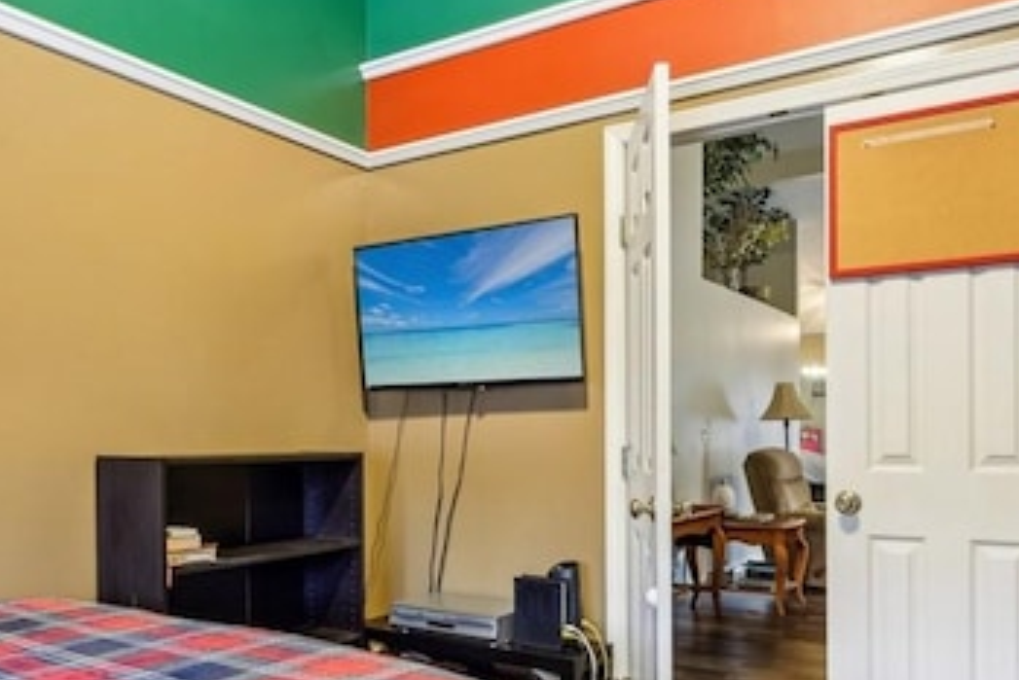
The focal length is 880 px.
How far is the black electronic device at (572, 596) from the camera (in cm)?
286.8
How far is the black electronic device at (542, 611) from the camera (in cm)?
281.1
